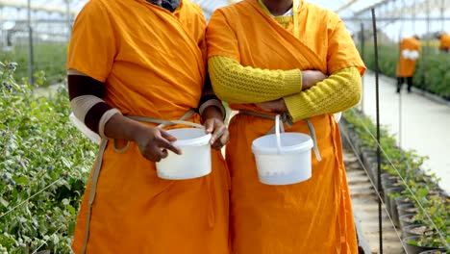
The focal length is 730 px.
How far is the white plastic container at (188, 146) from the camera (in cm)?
222.7
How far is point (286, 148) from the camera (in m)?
2.334
